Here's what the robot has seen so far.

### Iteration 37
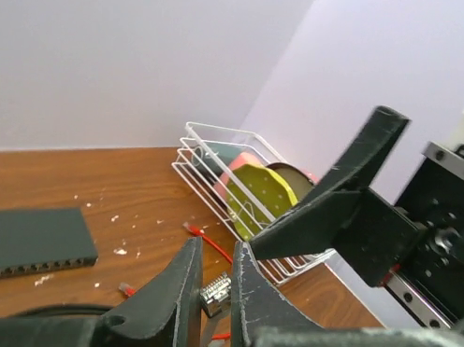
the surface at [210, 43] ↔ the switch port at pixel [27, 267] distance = 0.564 m
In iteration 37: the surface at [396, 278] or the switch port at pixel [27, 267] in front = The surface at [396, 278]

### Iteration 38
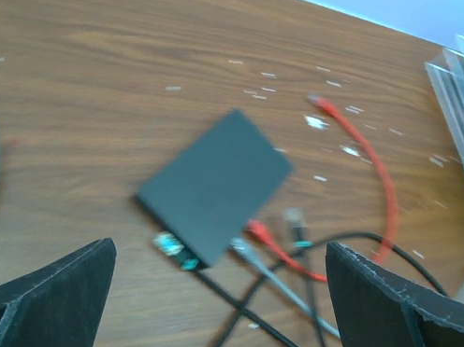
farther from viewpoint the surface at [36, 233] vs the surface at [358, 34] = The surface at [358, 34]
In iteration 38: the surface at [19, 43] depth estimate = 0.365 m
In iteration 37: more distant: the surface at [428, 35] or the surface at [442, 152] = The surface at [428, 35]
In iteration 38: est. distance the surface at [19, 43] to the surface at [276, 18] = 0.346 m
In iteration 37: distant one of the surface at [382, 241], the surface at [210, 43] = The surface at [210, 43]
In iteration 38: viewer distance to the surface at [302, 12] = 0.580 m
